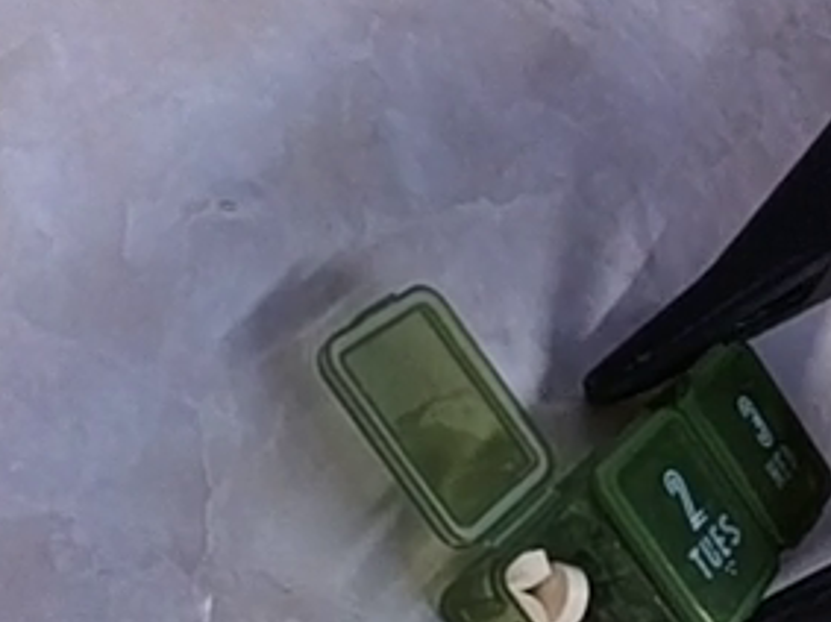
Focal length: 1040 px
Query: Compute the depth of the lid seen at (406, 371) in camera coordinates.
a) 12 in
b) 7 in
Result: b)
